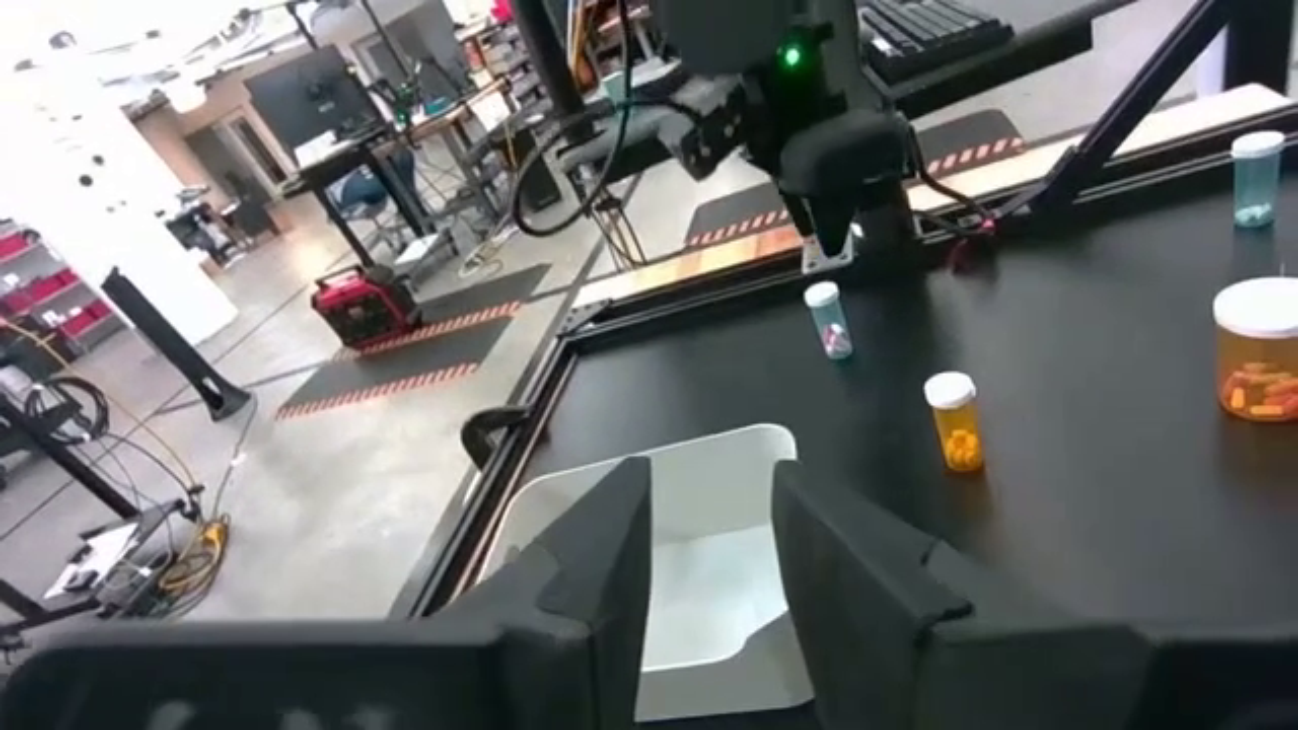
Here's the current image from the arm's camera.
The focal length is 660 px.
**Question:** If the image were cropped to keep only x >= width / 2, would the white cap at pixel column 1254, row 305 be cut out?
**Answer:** no

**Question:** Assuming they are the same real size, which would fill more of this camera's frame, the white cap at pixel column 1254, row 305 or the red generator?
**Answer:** the white cap

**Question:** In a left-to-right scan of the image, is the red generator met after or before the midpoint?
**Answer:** before

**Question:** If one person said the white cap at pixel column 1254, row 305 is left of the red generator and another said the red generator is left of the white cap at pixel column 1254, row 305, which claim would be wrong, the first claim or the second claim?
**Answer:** the first claim

